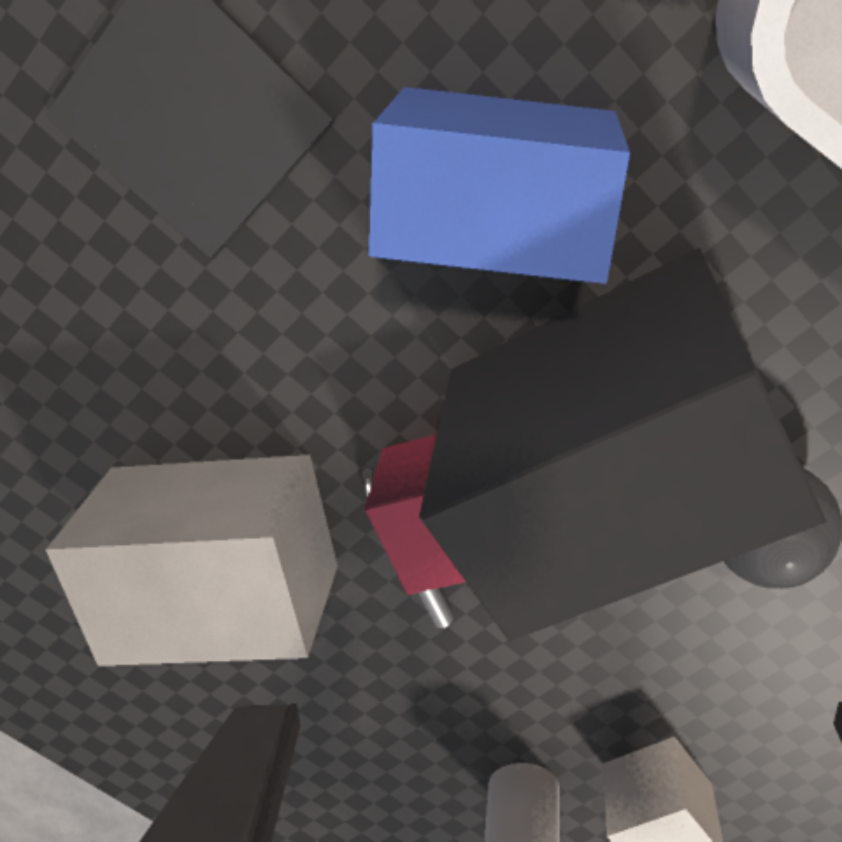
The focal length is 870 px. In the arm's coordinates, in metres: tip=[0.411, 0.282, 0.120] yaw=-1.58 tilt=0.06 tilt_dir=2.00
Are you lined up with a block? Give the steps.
Block: at (497, 185)
Going straight down, the gripper lands at: (557, 294)
Gap right in the image ≈ -0.015 m
Gap up in the image ≈ 0.045 m
Image right, in the arm's axes = (cos(yaw), sin(yaw)) = (cos(-1.58), sin(-1.58)) = (-0.009, -1.000)
Image up, in the arm's axes = (-sin(yaw), cos(yaw)) = (1.000, -0.009)
Move = gap right * image right + gap up * image up = -0.015 * (-0.009, -1.000) + 0.045 * (1.000, -0.009) = (0.045, 0.015) m
Goal = tip + move = (0.411, 0.282) + (0.045, 0.015) = (0.456, 0.297) m
Distance to move = sqrt(0.045^2 + 0.015^2) = 0.047 m
Lined up (within 0.02 m)? 0.047 >= 0.02, so no
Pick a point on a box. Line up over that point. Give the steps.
Box: at (611, 453)
Going straight down, the gripper lands at: (557, 294)
Gap right in the image ≈ 0.011 m
Gap up in the image ≈ -0.006 m
Image right, in the arm's axes = (cos(yaw), sin(yaw)) = (cos(-1.58), sin(-1.58)) = (-0.009, -1.000)
Image up, in the arm's axes = (-sin(yaw), cos(yaw)) = (1.000, -0.009)
Move = gap right * image right + gap up * image up = 0.011 * (-0.009, -1.000) + (-0.006) * (1.000, -0.009) = (-0.006, -0.011) m
Goal = tip + move = (0.411, 0.282) + (-0.006, -0.011) = (0.405, 0.271) m
Distance to move = sqrt((-0.006)^2 + (-0.011)^2) = 0.013 m
Already lined up (within 0.02 m)? 0.013 < 0.02, so yes
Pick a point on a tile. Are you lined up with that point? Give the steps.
Tile: at (188, 114)
Going straight down, the gripper lands at: (557, 294)
Gap right in the image ≈ -0.102 m
Gap up in the image ≈ 0.052 m
Image right, in the arm's axes = (cos(yaw), sin(yaw)) = (cos(-1.58), sin(-1.58)) = (-0.009, -1.000)
Image up, in the arm's axes = (-sin(yaw), cos(yaw)) = (1.000, -0.009)
Move = gap right * image right + gap up * image up = -0.102 * (-0.009, -1.000) + 0.052 * (1.000, -0.009) = (0.053, 0.102) m
Goal = tip + move = (0.411, 0.282) + (0.053, 0.102) = (0.464, 0.384) m
Distance to move = sqrt(0.053^2 + 0.102^2) = 0.115 m
Lined up (within 0.02 m)? 0.115 >= 0.02, so no
